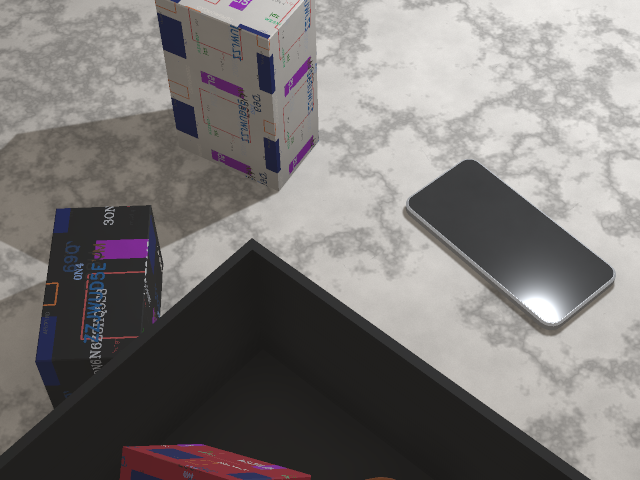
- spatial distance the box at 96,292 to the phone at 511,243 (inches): 12.3
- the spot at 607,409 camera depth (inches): 31.6
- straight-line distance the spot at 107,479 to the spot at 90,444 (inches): 2.0
